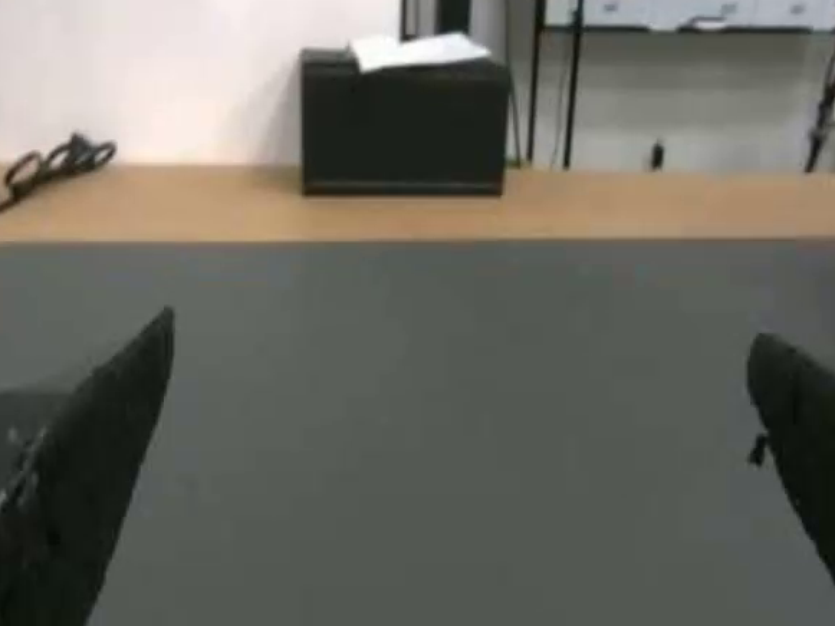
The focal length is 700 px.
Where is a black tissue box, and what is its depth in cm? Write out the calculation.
Location: (403, 119)
Opposite edges: (299, 115), (508, 115)
Size in the image = 508 − 299 = 209 px
Physical size ≈ 19.6 cm
Depth = focal length × physical size ÷ size in the image = 700 × 19.6 ÷ 209 = 65.6 cm
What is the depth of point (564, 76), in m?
2.775
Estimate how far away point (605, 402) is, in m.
0.359
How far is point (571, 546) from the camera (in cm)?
26.9
